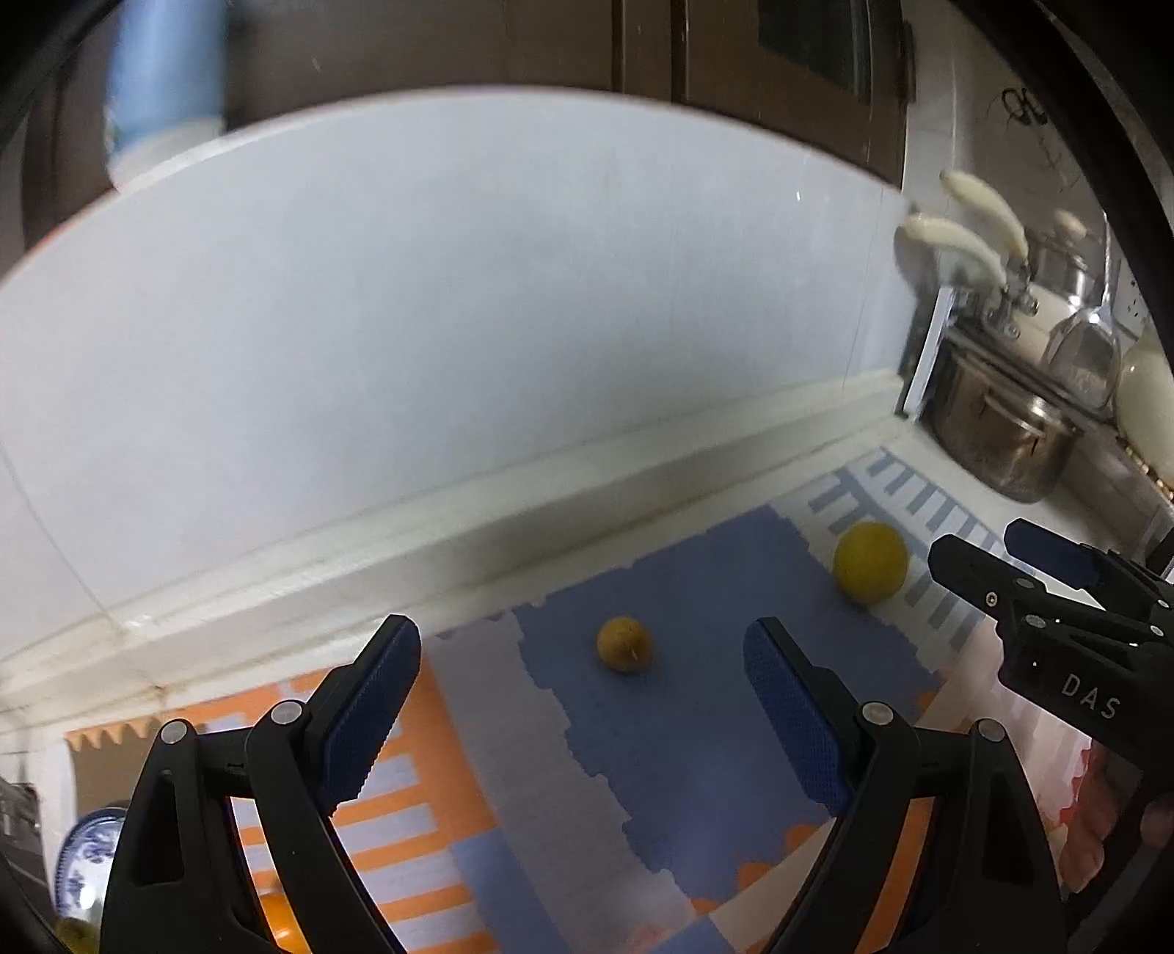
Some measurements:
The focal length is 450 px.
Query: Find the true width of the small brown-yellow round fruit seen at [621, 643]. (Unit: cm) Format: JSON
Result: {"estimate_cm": 2.7}
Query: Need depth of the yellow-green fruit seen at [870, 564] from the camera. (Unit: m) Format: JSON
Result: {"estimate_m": 0.214}
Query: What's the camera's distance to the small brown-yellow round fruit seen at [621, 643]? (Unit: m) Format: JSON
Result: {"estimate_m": 0.200}
